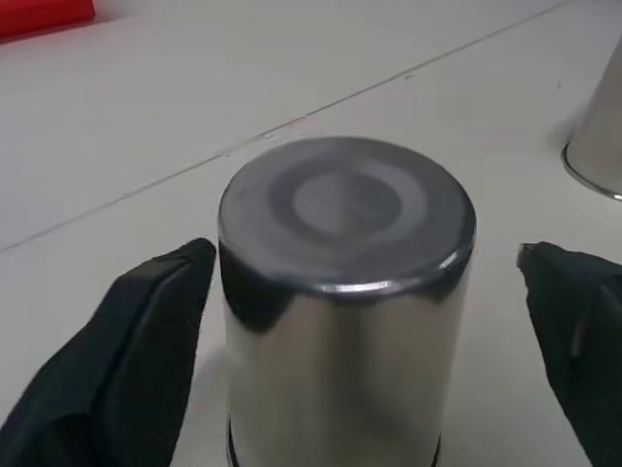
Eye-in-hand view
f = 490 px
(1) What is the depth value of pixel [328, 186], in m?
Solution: 0.094 m.
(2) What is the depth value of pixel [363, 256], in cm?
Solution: 8.0 cm.
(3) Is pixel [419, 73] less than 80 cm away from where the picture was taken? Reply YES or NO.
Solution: YES.
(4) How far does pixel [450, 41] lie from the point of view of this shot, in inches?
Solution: 14.4 in.
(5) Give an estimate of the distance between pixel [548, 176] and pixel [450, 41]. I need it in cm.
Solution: 17.5 cm.
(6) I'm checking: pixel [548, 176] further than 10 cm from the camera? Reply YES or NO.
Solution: YES.
